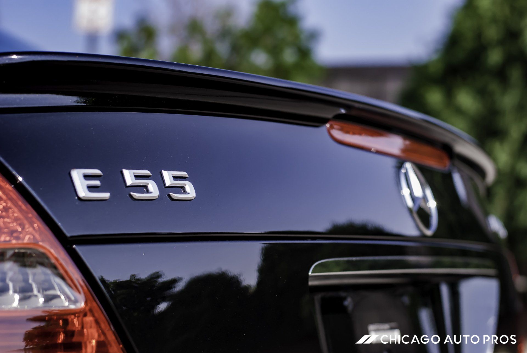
What is the distance between the camera and the chrome e 55 badge at (132, 182)? 563 mm or so.
How far away from the viewer does the orange taillight lens at (388, 143) sit? Approximately 738 mm.
How far is it from the chrome e 55 badge at (132, 182) over to the orange taillight lens at (388, 143)? 306 mm
Tell me the distance between the camera and the mercedes-benz star emblem at (418, 198). Looks like 740 mm.
